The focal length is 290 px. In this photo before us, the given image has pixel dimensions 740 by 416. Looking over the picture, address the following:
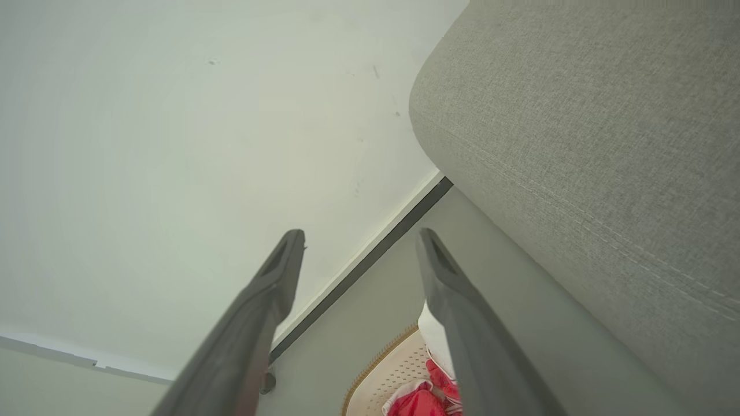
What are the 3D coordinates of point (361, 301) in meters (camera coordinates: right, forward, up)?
(-0.031, 0.821, -0.202)

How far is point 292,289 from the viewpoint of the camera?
96 millimetres

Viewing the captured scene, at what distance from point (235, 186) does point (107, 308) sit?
552 mm

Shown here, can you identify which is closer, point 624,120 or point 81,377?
point 624,120

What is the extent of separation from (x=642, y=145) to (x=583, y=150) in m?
0.034

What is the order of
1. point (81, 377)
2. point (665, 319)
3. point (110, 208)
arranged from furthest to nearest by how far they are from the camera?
point (81, 377), point (110, 208), point (665, 319)

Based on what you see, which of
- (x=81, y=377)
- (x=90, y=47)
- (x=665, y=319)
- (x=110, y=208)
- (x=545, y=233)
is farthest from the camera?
(x=81, y=377)

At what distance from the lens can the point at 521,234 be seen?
0.270m

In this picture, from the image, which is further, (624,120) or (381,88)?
(381,88)

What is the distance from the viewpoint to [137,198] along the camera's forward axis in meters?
0.602

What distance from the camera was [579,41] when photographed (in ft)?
0.660

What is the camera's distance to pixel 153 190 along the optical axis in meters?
0.600

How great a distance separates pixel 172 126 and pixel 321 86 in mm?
302

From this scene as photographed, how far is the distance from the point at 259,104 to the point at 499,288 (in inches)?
23.24

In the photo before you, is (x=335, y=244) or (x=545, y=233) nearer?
(x=545, y=233)

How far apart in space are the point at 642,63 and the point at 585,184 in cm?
7.9

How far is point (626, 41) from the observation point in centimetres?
17.2

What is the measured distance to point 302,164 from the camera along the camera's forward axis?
631 millimetres

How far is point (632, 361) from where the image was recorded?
35.7 centimetres

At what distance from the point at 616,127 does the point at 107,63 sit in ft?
2.332

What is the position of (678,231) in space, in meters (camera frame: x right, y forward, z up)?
(0.158, 0.137, 0.000)

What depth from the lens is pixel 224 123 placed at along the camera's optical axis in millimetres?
552

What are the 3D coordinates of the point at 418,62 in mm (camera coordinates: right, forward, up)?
(93, 554, 342)
